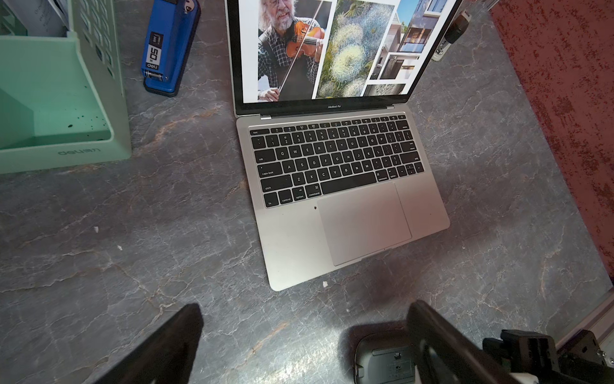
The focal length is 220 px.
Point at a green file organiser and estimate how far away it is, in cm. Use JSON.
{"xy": [62, 99], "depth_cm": 22.2}
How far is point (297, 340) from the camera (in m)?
0.255
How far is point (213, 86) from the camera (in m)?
0.297
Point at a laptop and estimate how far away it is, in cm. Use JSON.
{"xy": [329, 61], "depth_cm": 27.9}
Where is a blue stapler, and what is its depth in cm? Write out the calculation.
Location: (176, 15)
Edge pixels: (145, 39), (189, 49)
Size in pixels = sqrt((189 - 145)^2 + (49 - 39)^2) = 45 px
True size: about 5.5 cm
Depth = focal length * true size / size in pixels = 220 * 5.5 / 45 = 26.9 cm
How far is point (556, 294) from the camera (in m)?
0.407
